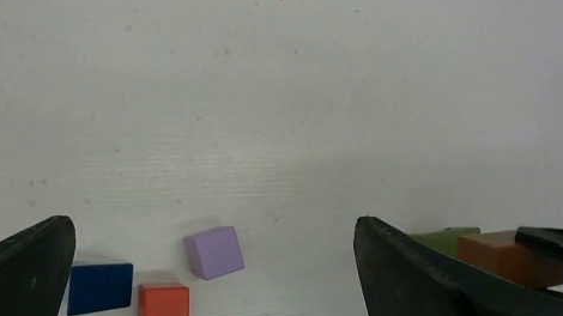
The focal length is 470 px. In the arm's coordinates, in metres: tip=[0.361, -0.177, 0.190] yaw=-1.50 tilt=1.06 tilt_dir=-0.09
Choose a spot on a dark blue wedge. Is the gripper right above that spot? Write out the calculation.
Dark blue wedge: at (100, 287)
Going straight down, the gripper lands at: (142, 256)
Offset right in the picture ≈ -0.028 m
Offset up in the picture ≈ -0.020 m
Picture right, in the arm's axes = (cos(yaw), sin(yaw)) = (cos(-1.50), sin(-1.50)) = (0.071, -0.997)
Picture up, in the arm's axes = (-sin(yaw), cos(yaw)) = (0.997, 0.071)
Move = offset right * picture right + offset up * picture up = -0.028 * (0.071, -0.997) + (-0.020) * (0.997, 0.071) = (-0.022, 0.026) m
Target = tip + move = (0.361, -0.177) + (-0.022, 0.026) = (0.339, -0.151) m
Length of the move = sqrt((-0.022)^2 + 0.026^2) = 0.034 m
Lined up (within 0.02 m)? 0.034 >= 0.02, so no
